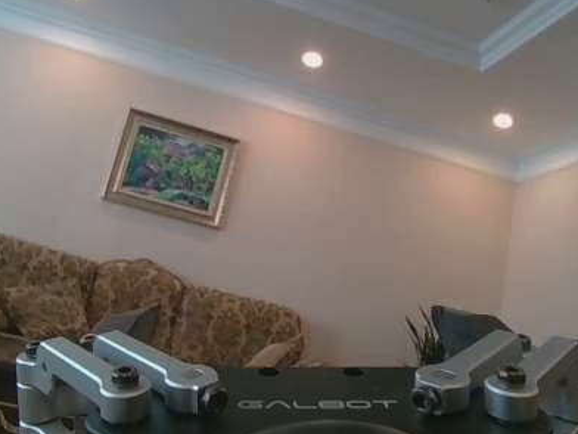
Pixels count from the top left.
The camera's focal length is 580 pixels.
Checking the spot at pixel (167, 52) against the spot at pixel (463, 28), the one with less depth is the spot at pixel (463, 28).
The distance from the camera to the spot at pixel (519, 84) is 3.4 m.
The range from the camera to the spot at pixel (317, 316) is 3.9 m.
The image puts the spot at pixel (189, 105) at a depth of 3.9 m.
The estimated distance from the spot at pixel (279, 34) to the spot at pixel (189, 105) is 0.8 m.
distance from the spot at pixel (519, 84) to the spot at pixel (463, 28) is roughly 0.5 m
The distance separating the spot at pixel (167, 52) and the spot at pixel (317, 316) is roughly 2.0 m.
